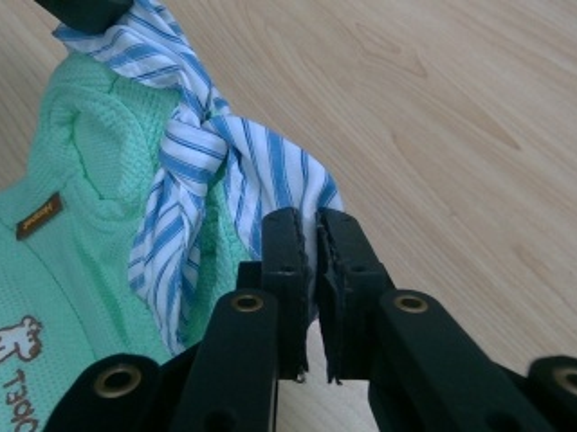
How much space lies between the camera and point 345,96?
0.243 metres

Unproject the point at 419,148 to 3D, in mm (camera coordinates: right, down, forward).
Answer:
(76, -39, 230)

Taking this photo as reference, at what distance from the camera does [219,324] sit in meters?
0.064

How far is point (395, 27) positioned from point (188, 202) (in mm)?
229

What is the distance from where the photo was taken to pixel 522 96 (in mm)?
247

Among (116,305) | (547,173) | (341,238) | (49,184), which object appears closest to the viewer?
(341,238)

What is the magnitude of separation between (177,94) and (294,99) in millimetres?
131

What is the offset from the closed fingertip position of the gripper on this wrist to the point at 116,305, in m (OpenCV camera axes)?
(-0.083, 0.032, 0.062)

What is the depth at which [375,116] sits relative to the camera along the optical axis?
23.7cm

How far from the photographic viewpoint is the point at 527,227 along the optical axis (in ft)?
0.699

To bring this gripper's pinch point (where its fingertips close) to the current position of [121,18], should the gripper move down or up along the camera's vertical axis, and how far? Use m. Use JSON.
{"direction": "up", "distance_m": 0.065}

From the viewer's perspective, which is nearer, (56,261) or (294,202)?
(294,202)

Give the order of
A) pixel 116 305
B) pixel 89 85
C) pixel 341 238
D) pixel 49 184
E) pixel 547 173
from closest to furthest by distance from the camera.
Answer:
pixel 341 238 → pixel 89 85 → pixel 116 305 → pixel 49 184 → pixel 547 173

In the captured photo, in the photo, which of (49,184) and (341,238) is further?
(49,184)

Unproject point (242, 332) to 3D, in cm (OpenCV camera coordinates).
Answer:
(-0.7, 1.9, 6.3)

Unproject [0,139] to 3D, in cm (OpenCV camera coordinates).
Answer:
(-16.8, -4.5, 22.1)

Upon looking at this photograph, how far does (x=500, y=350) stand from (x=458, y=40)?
19.6 centimetres

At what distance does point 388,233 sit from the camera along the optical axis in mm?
209

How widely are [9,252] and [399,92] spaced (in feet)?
0.783

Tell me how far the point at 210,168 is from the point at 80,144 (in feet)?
0.254

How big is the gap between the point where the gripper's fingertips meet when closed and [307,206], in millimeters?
24

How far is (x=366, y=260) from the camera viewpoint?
7.9 cm

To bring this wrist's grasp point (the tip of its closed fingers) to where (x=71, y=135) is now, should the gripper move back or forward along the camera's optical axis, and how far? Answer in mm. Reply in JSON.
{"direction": "forward", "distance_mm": 34}

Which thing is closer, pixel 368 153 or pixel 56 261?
pixel 56 261

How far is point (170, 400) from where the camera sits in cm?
6.0

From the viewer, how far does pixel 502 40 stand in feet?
0.869

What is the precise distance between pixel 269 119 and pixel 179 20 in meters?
0.103
